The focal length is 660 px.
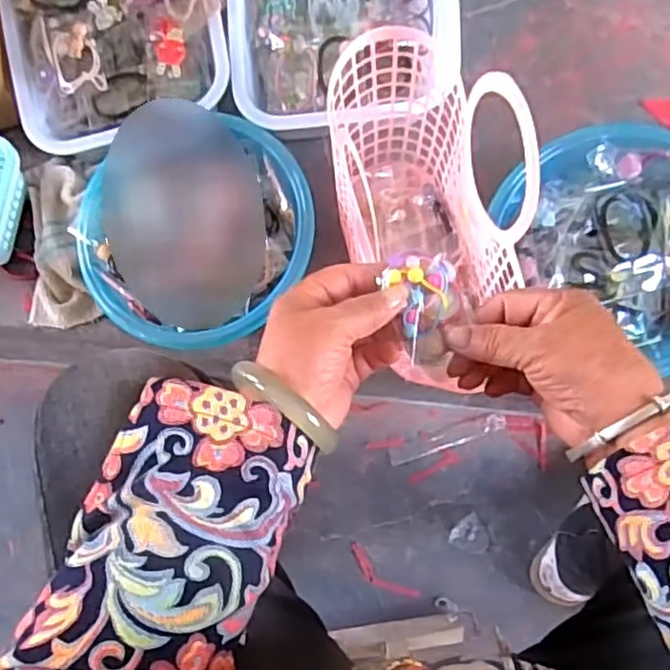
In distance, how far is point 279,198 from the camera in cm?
66.8

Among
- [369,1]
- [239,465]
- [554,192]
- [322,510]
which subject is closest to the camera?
[239,465]

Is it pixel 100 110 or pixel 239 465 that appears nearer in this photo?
pixel 239 465

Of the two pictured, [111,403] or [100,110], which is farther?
[100,110]

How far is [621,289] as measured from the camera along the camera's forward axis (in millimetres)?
639

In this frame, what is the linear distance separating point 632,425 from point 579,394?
0.097 ft

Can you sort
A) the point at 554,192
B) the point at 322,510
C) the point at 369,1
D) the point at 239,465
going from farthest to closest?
the point at 322,510 > the point at 369,1 > the point at 554,192 > the point at 239,465

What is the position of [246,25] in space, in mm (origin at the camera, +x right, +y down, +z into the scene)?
(-93, -290, 720)

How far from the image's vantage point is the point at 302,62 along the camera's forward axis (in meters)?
0.702

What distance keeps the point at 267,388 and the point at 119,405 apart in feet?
0.296

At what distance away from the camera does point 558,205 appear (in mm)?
662

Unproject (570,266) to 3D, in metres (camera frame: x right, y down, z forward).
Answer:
(0.209, -0.051, 0.646)

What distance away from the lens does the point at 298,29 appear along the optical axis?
0.709m

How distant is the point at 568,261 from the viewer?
0.646m

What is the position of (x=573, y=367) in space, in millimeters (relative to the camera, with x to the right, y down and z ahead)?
(122, 23, 360)

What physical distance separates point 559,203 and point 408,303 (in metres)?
0.313

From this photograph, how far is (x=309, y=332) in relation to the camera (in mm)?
370

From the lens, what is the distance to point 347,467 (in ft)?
2.703

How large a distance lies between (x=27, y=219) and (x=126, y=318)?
0.191 metres

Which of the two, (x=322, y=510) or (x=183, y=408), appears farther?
(x=322, y=510)

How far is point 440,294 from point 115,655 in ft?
0.886

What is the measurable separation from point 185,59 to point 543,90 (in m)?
0.360

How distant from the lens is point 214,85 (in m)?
0.686
